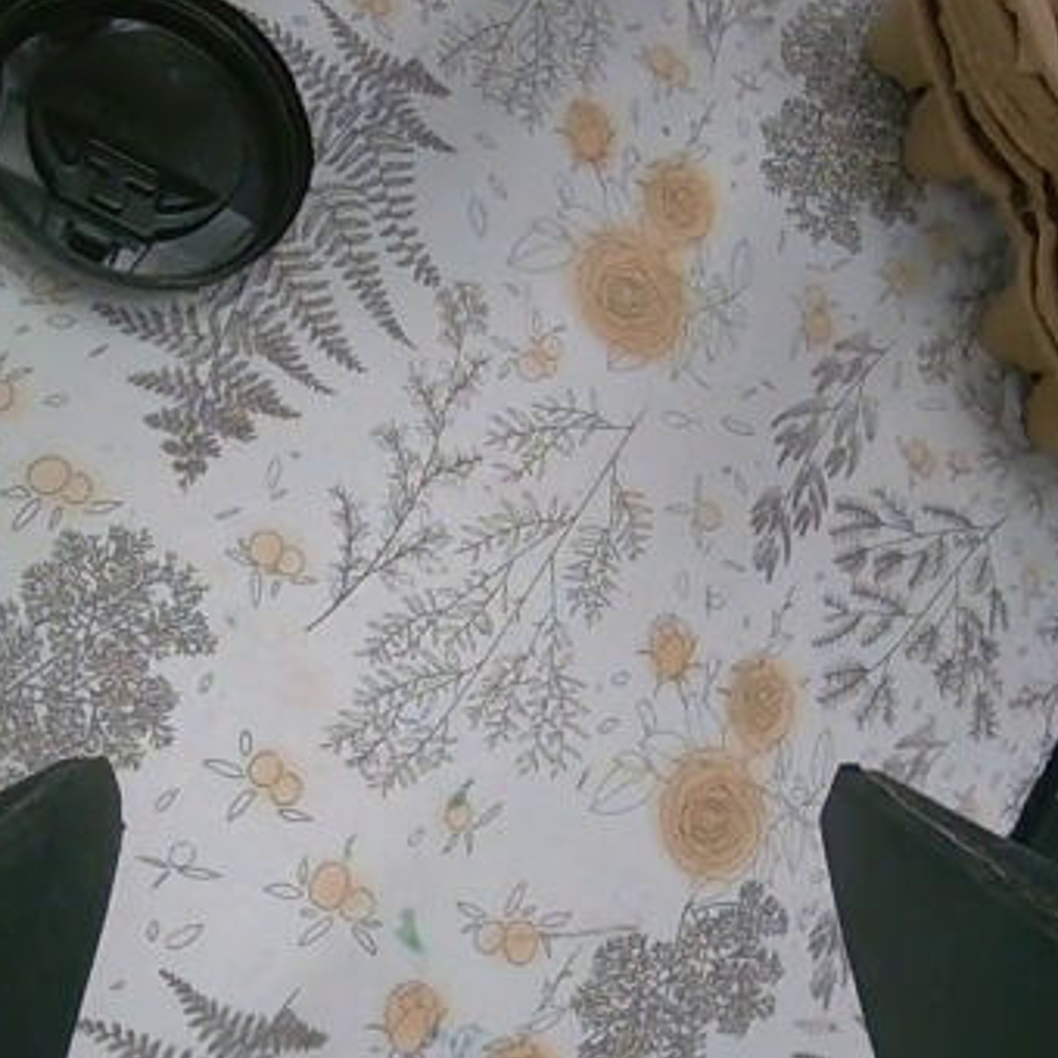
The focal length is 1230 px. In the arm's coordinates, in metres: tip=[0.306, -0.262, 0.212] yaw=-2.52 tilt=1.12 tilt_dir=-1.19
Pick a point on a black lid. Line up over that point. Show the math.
Black lid: pixel (129, 107)
Where the gripper would land: (161, 834)
Offset right in the picture ≈ -0.023 m
Offset up in the picture ≈ 0.195 m
Picture right, in the arm's axes = (cos(yaw), sin(yaw)) = (cos(-2.52), sin(-2.52)) = (-0.813, -0.582)
Picture up, in the arm's axes = (-sin(yaw), cos(yaw)) = (0.582, -0.813)
Move = offset right × picture right + offset up × picture up = -0.023 × (-0.813, -0.582) + 0.195 × (0.582, -0.813) = (0.132, -0.145) m
Target = tip + move = (0.306, -0.262) + (0.132, -0.145) = (0.438, -0.407) m
Length of the move = √(0.132² + (-0.145)²) = 0.196 m
Lined up before moving (within 0.02 m)? 0.196 ≥ 0.02, so no
